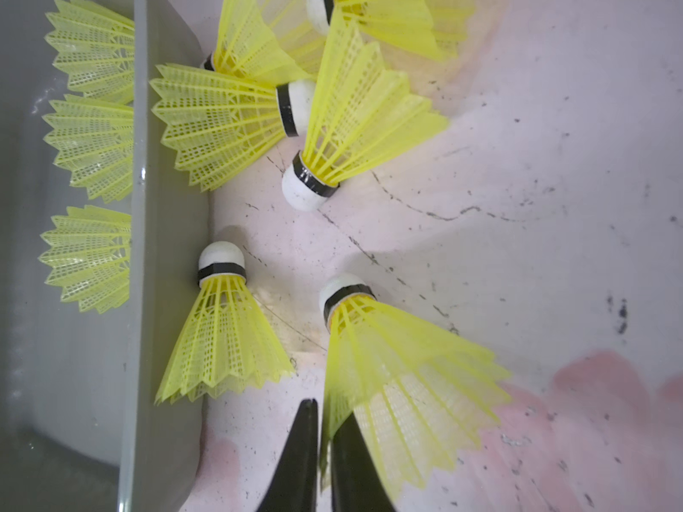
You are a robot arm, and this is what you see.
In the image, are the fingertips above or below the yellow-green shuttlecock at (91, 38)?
The fingertips appear below the yellow-green shuttlecock at (91, 38) in the image.
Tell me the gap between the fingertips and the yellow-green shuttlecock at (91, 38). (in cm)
Distance is 23.8 cm.
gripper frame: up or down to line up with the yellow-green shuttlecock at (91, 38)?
It's up.
